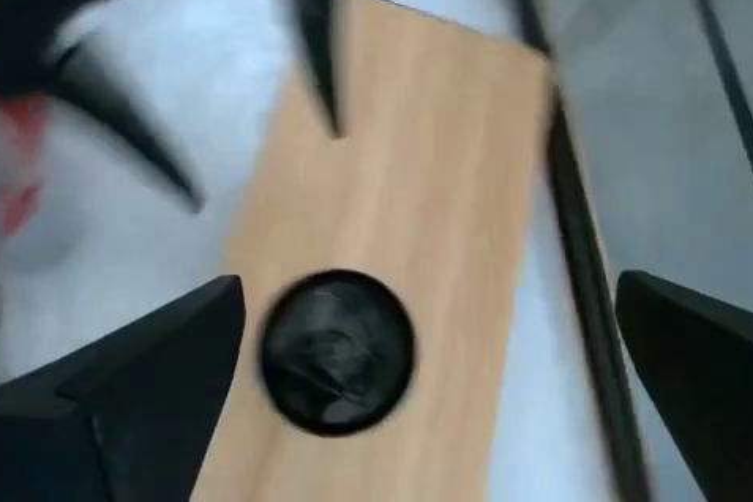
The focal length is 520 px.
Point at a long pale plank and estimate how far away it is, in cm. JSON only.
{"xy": [393, 202], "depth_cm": 35.7}
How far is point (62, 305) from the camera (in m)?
0.34
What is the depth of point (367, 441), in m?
0.31
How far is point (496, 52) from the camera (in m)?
0.41
